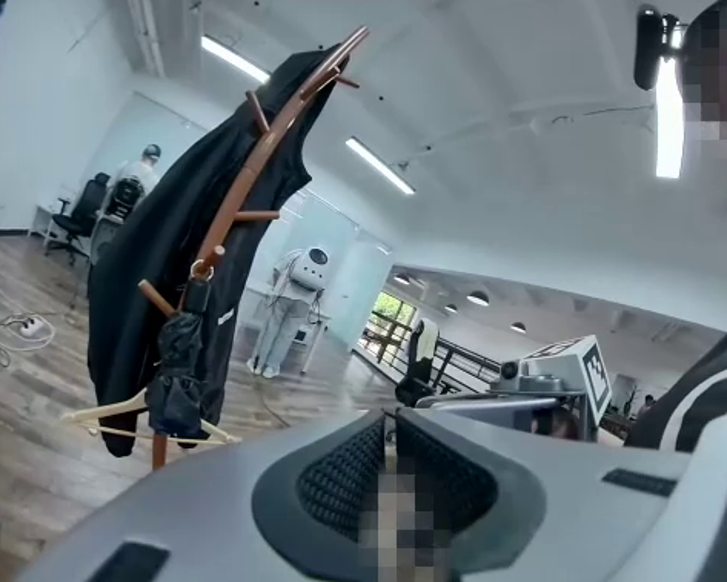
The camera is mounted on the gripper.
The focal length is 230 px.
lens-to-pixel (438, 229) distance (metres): 4.5
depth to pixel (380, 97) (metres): 2.7
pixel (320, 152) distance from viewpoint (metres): 4.0
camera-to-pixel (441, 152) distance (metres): 3.1
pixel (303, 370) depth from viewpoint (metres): 2.8
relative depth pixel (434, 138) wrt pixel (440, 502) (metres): 3.0
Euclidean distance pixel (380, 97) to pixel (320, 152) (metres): 1.6
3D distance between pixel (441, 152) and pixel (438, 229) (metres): 1.7
